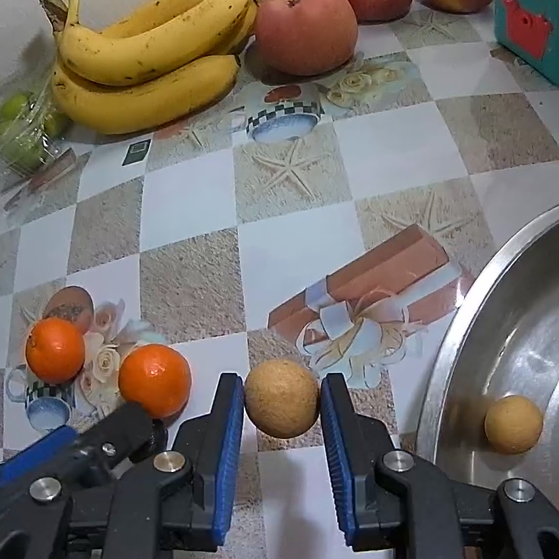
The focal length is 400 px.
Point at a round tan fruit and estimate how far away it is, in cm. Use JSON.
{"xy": [283, 407], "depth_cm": 11.7}
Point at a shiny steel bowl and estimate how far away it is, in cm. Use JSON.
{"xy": [490, 277], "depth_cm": 14.7}
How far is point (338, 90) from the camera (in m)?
0.248
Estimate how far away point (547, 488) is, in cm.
13.3
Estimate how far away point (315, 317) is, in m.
0.197
